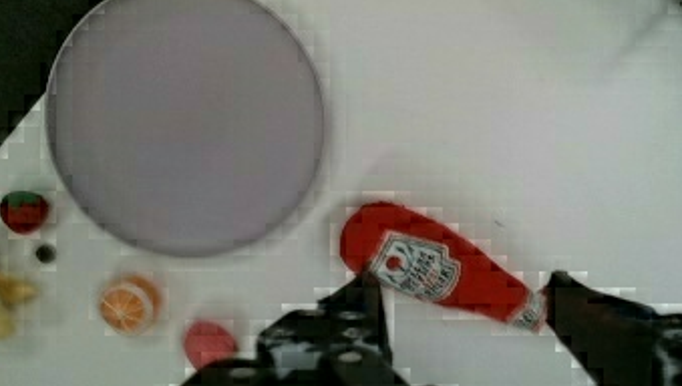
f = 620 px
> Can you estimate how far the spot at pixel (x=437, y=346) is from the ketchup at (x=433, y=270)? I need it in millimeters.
83 mm
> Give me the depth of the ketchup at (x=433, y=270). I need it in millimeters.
534 mm
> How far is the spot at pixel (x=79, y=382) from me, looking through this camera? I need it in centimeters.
56.4 cm
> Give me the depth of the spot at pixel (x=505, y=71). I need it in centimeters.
56.5 cm
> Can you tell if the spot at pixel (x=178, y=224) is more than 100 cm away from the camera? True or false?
false
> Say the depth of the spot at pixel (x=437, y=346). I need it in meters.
0.570 m
